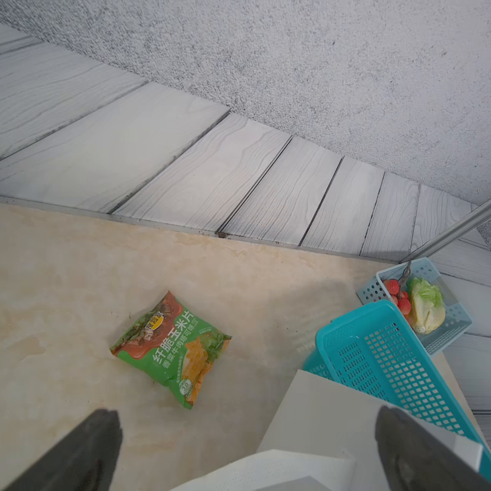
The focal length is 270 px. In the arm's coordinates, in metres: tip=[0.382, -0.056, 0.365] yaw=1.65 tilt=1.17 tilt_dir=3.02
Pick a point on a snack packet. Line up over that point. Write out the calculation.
Snack packet: at (170, 343)
Where the gripper would land: (123, 467)
Offset right in the picture ≈ 0.029 m
Offset up in the picture ≈ 0.141 m
Picture right, in the arm's axes = (cos(yaw), sin(yaw)) = (cos(1.65), sin(1.65)) = (-0.079, 0.997)
Picture up, in the arm's axes = (-sin(yaw), cos(yaw)) = (-0.997, -0.079)
Move = offset right × picture right + offset up × picture up = 0.029 × (-0.079, 0.997) + 0.141 × (-0.997, -0.079) = (-0.143, 0.018) m
Target = tip + move = (0.382, -0.056) + (-0.143, 0.018) = (0.239, -0.038) m
Distance to move = √((-0.143)² + 0.018²) = 0.144 m
Lined up already (within 0.02 m)? 0.144 ≥ 0.02, so no
